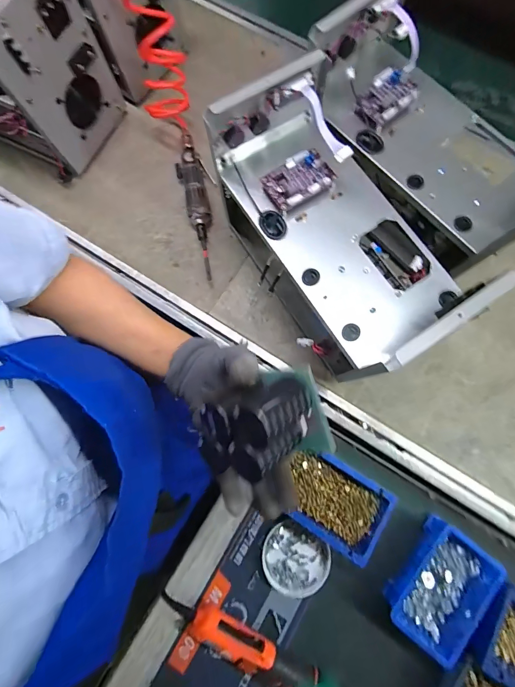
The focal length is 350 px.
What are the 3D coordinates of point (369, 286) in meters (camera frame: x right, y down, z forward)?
(0.152, -0.082, 0.461)

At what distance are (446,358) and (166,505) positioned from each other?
496 mm

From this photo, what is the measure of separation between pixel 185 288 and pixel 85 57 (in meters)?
0.409

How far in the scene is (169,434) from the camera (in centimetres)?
45.0

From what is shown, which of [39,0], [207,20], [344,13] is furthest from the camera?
[207,20]

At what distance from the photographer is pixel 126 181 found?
0.692 meters

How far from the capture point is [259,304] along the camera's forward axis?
64.4 cm

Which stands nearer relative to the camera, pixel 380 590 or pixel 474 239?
pixel 474 239

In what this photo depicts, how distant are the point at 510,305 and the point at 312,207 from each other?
0.433 meters

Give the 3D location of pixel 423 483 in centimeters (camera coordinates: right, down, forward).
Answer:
(27.0, 21.7, 58.5)

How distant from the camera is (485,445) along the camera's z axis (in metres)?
0.595

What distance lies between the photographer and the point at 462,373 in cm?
61.0

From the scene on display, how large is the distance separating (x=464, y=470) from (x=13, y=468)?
624mm

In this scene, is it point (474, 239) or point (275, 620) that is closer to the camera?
point (474, 239)

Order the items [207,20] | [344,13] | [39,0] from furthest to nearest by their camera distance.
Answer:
[207,20] > [39,0] > [344,13]

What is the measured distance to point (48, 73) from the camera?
1.681 ft

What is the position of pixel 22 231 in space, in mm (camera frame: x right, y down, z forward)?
(-194, -97, 293)

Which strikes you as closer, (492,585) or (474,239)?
(474,239)

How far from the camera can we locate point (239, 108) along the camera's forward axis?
0.399 meters

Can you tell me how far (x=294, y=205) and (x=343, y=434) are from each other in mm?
380

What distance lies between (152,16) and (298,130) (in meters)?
0.336

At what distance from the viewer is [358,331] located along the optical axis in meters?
0.454

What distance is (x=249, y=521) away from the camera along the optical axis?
57.9cm
